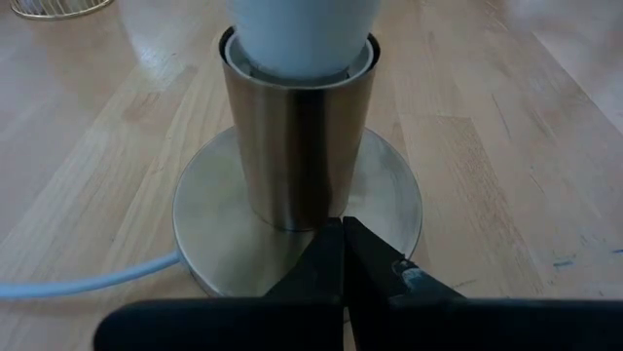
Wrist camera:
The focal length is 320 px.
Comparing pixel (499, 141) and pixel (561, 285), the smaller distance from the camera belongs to pixel (561, 285).
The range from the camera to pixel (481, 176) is 160 mm.
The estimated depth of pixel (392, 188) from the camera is 139 mm.
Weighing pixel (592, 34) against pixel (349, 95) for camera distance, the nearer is pixel (349, 95).
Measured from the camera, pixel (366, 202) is 133 mm away.
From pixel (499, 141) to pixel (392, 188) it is 84 mm.
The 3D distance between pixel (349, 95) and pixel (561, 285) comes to 118 mm.
